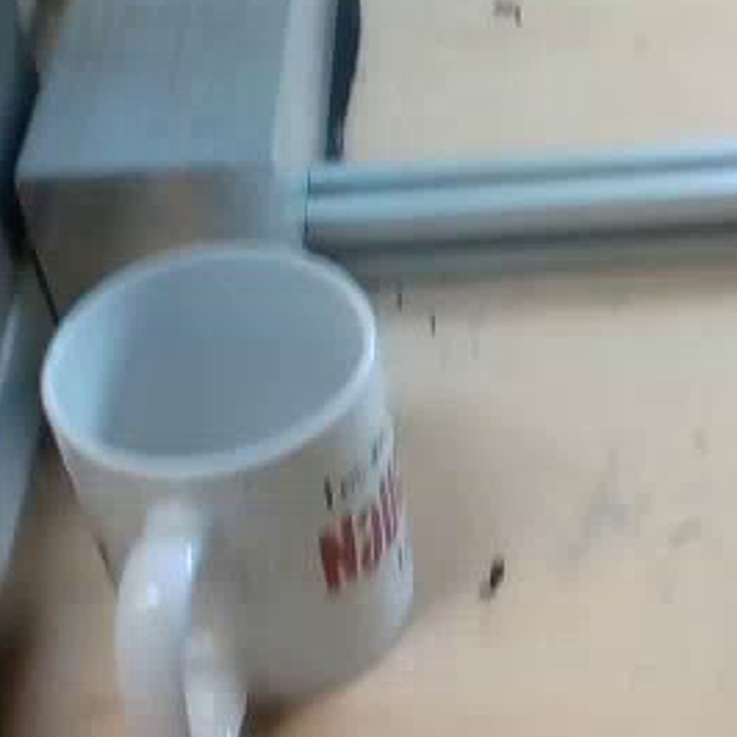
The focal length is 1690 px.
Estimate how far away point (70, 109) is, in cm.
51.7
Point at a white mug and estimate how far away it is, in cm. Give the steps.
Location: (211, 378)
Opposite edges: (180, 250), (295, 698)
Size in the image = √((295 − 180)² + (698 − 250)²) = 463 px
Actual size ≈ 12.0 cm
Distance = focal length × actual size / size in the image = 1690 × 12.0 / 463 = 43.8 cm
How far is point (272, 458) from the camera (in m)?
0.382
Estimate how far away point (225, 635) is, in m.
0.411
